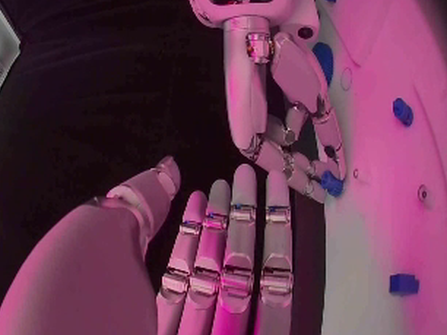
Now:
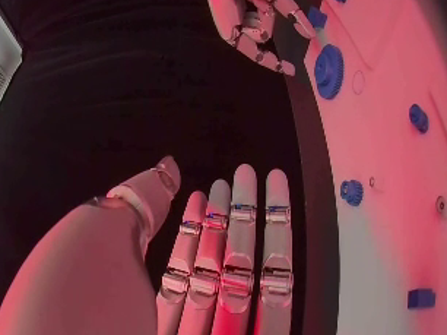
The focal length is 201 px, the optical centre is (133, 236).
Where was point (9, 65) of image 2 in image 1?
[7, 56]
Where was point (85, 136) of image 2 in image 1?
[81, 129]
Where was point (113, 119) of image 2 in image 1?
[109, 112]
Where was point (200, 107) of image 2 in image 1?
[195, 102]
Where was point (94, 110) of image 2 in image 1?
[90, 103]
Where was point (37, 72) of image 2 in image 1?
[34, 64]
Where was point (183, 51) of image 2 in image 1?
[179, 47]
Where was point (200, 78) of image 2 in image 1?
[196, 73]
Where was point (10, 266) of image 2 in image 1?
[7, 257]
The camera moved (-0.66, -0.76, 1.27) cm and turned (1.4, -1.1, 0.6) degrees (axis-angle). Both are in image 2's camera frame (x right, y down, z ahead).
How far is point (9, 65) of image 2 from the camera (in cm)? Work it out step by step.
Match in image 1: (7, 56)
Lens distortion: too large to triangulate
Estimated depth ≈ 120.3 cm
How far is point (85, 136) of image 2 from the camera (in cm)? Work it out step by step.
Match in image 1: (81, 129)
Lens distortion: too large to triangulate
Estimated depth ≈ 78.3 cm
